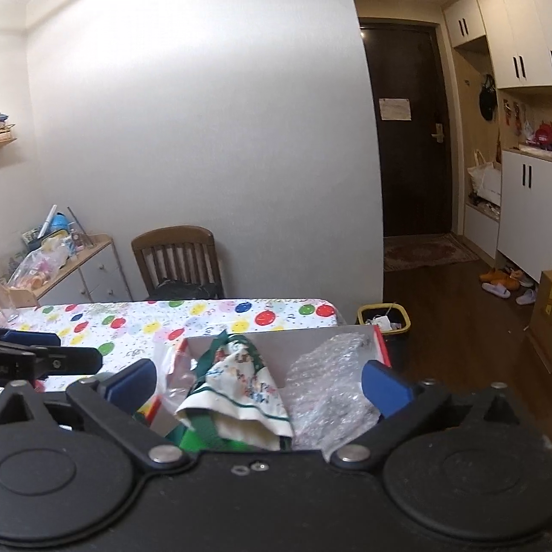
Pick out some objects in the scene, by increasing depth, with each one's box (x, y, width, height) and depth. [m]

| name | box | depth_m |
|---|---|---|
| clear bubble wrap | [280, 334, 100, 127] | 0.324 |
| clear plastic bag | [157, 345, 40, 69] | 0.385 |
| white cardboard box | [151, 325, 238, 110] | 0.444 |
| clear plastic bag | [8, 237, 63, 53] | 1.037 |
| black yellow trash bin | [357, 303, 54, 69] | 1.283 |
| brown wooden chair | [131, 225, 93, 74] | 1.440 |
| orange slipper | [491, 275, 29, 16] | 1.749 |
| orange slipper | [479, 269, 29, 13] | 1.917 |
| white tote bag | [468, 150, 34, 56] | 2.095 |
| red patterned doormat | [384, 234, 95, 37] | 2.547 |

